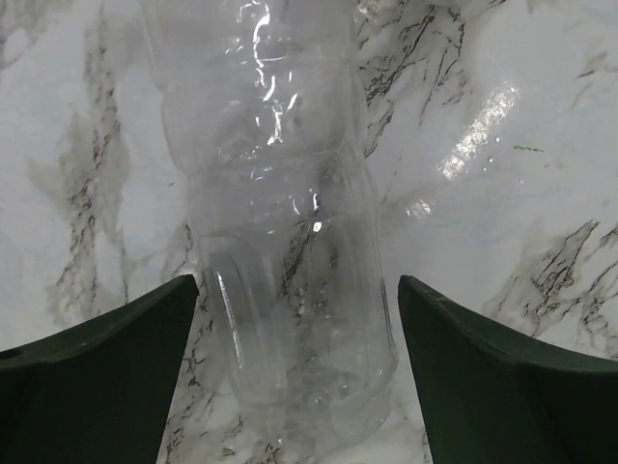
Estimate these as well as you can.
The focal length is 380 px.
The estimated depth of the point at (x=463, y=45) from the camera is 15.2 centimeters.
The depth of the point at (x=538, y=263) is 17.5 centimeters.
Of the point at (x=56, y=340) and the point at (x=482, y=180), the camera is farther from the point at (x=482, y=180).
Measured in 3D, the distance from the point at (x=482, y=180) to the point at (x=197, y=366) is 15.6 centimeters.
